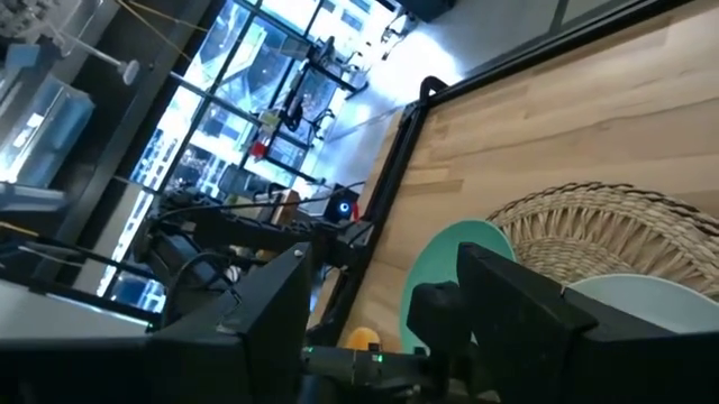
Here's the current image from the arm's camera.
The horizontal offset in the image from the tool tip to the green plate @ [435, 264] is 9.9 cm right.
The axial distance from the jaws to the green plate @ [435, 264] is 35.5 cm.
